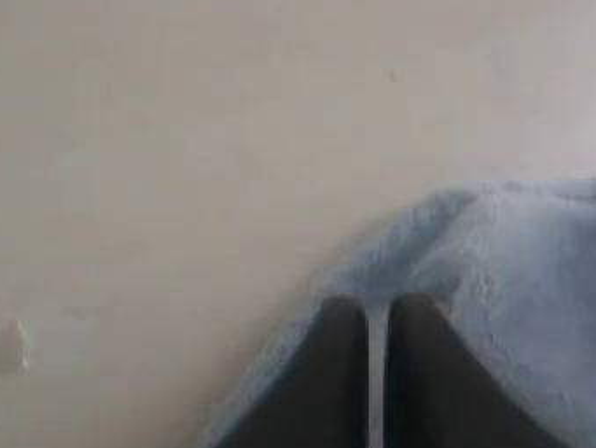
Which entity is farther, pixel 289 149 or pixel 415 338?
pixel 289 149

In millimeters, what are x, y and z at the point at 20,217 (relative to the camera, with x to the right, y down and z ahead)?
(-86, -2, 280)

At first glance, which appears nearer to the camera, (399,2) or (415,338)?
(415,338)

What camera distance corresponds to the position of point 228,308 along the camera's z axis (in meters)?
0.292

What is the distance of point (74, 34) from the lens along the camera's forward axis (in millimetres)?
324

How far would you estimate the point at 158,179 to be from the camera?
1.006 feet

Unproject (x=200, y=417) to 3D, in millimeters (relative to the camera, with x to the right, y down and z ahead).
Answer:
(-29, 58, 271)

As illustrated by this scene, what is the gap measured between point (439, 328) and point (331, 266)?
21.4cm

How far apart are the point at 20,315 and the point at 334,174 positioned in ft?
0.423

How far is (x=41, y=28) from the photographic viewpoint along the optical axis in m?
0.319

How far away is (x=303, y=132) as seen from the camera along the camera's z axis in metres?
0.343

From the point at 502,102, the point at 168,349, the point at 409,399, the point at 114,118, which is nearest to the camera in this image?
the point at 409,399

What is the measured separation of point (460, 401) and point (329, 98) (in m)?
0.280

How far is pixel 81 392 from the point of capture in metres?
0.261

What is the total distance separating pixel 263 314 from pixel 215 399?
0.035 metres

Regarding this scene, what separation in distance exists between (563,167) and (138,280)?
0.695 ft

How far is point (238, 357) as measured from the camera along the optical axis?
0.286 meters

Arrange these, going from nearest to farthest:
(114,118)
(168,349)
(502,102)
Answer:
(168,349) < (114,118) < (502,102)

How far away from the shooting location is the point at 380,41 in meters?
0.388

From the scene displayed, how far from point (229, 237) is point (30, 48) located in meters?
0.098

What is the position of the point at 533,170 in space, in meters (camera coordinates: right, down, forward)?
(0.108, -0.024, 0.385)

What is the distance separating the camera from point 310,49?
36.7 centimetres
